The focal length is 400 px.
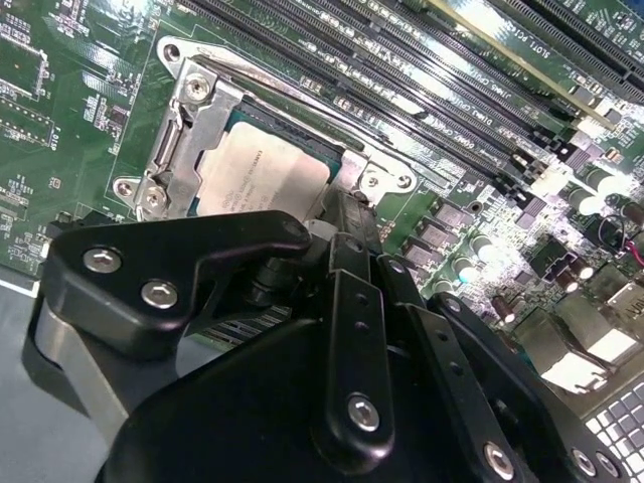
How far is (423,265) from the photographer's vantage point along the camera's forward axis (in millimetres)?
168

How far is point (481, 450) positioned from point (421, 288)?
0.386 ft

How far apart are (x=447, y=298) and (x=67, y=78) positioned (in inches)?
5.85

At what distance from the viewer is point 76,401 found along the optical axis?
0.248ft

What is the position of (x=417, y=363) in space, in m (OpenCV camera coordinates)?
(0.022, 0.028, 0.089)

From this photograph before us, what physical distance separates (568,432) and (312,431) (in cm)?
6.1

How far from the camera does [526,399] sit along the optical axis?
0.310ft

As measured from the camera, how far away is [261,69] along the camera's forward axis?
135 millimetres

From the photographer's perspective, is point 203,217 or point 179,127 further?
point 179,127

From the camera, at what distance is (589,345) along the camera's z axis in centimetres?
16.3

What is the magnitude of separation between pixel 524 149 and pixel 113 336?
0.469 feet

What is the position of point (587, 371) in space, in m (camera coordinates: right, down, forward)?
(0.113, 0.056, 0.167)

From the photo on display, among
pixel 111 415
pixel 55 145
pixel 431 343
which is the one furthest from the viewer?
pixel 55 145

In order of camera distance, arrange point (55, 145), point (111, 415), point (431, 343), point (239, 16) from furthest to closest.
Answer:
point (55, 145)
point (239, 16)
point (431, 343)
point (111, 415)

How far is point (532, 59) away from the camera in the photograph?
5.25 inches

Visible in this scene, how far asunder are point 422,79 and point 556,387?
15.4 centimetres

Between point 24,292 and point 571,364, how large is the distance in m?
0.237

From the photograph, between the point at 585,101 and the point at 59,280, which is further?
the point at 585,101

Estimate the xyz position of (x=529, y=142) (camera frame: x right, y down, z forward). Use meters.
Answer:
(0.076, -0.035, 0.143)

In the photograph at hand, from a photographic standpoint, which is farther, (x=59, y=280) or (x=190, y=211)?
(x=190, y=211)

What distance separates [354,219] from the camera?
14.5cm

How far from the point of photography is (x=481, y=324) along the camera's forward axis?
0.383 ft

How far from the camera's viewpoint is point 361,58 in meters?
0.133
